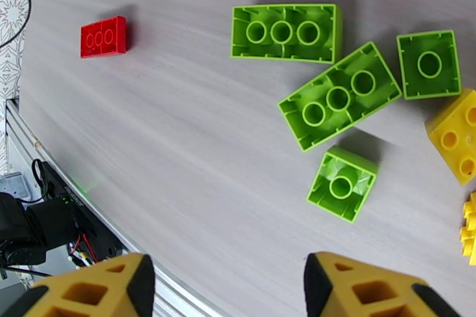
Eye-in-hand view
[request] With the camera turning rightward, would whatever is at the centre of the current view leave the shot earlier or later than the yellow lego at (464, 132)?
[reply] Earlier.
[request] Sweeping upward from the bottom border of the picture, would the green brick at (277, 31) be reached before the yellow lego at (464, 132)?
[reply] No.
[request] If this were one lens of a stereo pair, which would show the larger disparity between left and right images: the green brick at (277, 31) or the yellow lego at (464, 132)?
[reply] The yellow lego.
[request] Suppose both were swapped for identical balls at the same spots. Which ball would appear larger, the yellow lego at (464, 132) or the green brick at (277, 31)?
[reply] The yellow lego.
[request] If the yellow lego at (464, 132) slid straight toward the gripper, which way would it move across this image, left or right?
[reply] Left.
